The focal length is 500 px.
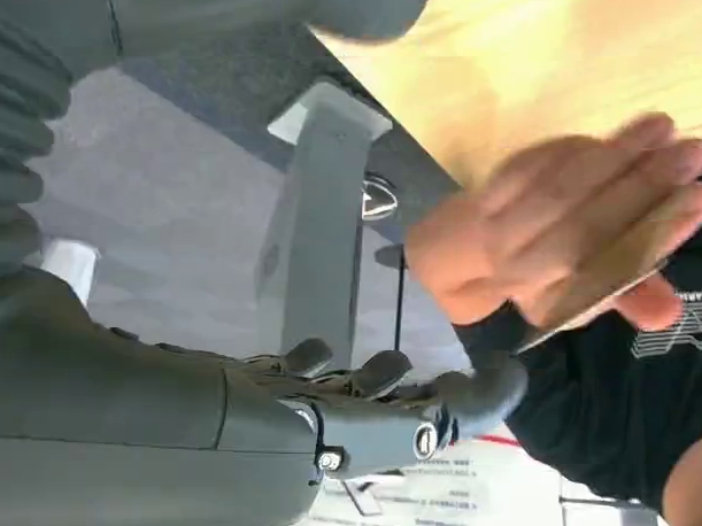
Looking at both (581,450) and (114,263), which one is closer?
(581,450)

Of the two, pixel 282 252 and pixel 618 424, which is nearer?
pixel 618 424

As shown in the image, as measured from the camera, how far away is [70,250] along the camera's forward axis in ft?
8.67

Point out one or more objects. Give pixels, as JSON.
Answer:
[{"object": "thin flat card", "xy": [601, 284]}]

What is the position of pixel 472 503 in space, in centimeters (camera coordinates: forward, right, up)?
(411.7, 102.4, -202.3)

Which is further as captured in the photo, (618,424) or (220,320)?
(220,320)

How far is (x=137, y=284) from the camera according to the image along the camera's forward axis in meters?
3.16

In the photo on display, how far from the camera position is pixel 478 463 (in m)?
4.21

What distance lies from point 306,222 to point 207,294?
6.892 feet

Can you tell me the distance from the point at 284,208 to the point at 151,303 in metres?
2.47

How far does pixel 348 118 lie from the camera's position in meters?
1.48

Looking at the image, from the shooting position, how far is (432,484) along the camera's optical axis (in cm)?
436.6

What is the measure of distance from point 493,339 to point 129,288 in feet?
10.26

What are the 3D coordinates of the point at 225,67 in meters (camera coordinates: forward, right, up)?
(1.391, -0.347, 0.545)

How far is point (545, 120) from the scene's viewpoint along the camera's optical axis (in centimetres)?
41.7

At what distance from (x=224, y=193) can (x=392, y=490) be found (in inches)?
142.09

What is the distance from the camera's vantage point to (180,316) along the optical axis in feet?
12.31

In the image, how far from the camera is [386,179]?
183.5 centimetres
